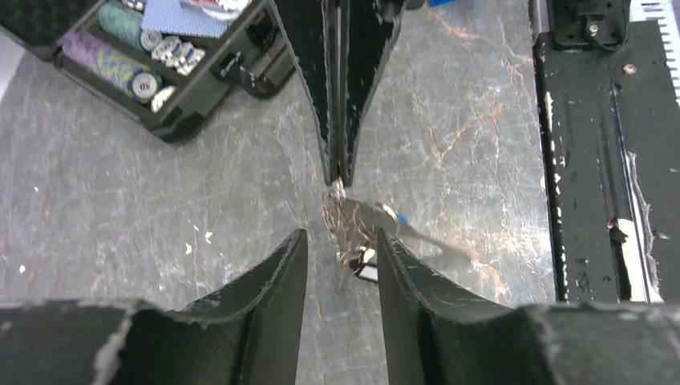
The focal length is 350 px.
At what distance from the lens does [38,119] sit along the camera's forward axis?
46.3 cm

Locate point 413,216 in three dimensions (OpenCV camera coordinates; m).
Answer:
(0.065, 0.022, 0.333)

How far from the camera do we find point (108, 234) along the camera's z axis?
0.383 m

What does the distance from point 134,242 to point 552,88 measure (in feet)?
1.545

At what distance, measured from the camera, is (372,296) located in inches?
12.40

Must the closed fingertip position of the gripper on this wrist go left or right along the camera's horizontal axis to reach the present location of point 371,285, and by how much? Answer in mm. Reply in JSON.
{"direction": "right", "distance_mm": 26}

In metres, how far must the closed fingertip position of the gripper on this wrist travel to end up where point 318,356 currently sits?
0.201

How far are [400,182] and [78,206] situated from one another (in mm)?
373

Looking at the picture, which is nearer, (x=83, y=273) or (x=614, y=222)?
(x=614, y=222)

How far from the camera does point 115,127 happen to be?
0.435 meters

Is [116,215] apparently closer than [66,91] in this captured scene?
Yes

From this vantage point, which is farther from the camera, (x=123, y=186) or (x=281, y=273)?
(x=123, y=186)

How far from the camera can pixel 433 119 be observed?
0.365 m

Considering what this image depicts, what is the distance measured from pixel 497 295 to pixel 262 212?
237mm

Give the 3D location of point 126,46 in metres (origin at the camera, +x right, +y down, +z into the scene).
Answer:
(-0.256, -0.172, 0.400)

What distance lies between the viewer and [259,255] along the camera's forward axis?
1.135ft

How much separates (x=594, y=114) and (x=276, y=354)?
1.264ft

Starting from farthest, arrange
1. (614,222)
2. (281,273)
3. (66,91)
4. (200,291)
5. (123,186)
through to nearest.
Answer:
(66,91) → (123,186) → (200,291) → (614,222) → (281,273)

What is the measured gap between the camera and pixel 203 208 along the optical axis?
374 mm

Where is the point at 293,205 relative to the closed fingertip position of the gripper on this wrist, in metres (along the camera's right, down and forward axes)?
(-0.051, -0.006, 0.209)

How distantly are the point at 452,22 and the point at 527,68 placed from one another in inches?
4.04

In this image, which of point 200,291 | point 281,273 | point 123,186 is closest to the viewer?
point 281,273

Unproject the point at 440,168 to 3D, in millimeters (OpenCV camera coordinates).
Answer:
(95, -25, 345)

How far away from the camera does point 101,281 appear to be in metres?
0.365

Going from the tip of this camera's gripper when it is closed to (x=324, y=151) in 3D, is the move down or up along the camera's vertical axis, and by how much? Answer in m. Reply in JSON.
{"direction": "up", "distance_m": 0.035}

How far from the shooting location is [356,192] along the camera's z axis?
0.352 meters

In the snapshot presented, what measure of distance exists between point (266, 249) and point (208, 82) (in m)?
0.191
